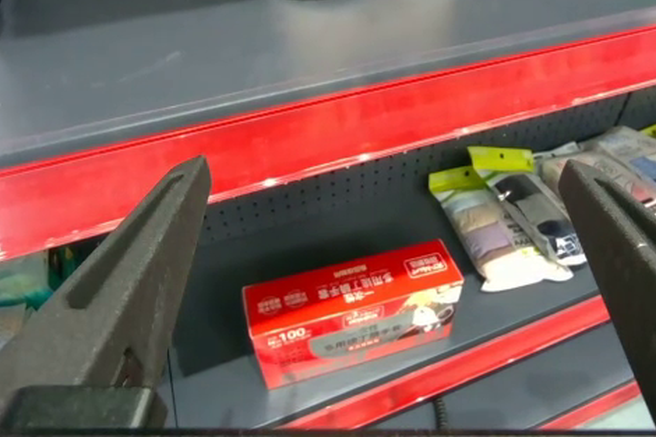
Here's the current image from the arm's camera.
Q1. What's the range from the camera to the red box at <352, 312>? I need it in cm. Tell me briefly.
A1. The red box at <352, 312> lies at roughly 49.6 cm from the camera.

